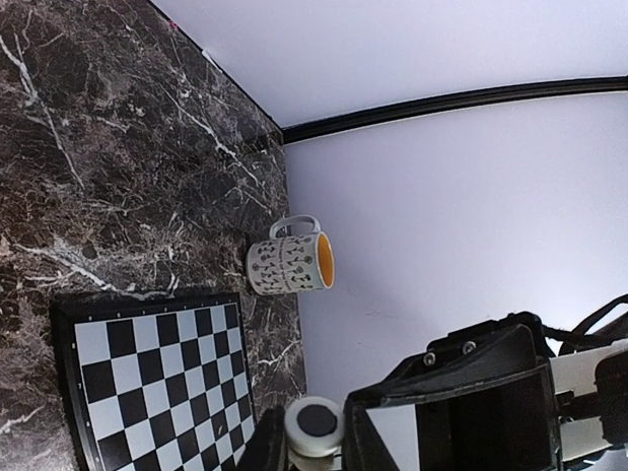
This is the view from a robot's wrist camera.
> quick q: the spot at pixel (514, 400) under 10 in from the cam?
yes
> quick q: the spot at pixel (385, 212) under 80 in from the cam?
yes
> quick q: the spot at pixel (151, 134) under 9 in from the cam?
no
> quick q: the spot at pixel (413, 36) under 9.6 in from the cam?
no
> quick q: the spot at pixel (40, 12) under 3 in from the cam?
no
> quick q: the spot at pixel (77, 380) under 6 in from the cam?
no
